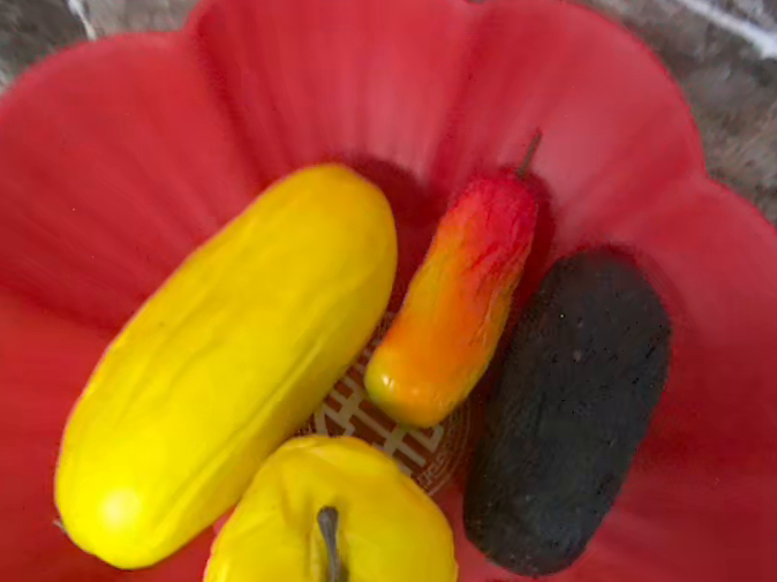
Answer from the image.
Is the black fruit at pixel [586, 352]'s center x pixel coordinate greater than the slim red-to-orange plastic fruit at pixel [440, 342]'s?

Yes

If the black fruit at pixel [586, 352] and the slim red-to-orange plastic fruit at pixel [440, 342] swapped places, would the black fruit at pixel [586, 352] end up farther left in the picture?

Yes

